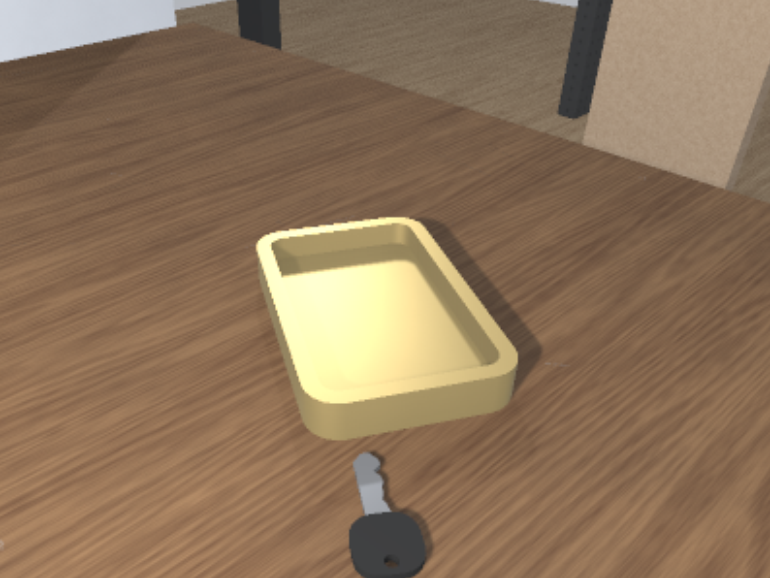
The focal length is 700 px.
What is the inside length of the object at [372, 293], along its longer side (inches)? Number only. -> 4
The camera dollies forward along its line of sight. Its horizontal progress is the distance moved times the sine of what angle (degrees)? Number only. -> 57
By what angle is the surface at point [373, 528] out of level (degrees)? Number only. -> 0
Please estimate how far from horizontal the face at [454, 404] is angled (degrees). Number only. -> 90
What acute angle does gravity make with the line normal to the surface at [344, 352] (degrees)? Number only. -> 0
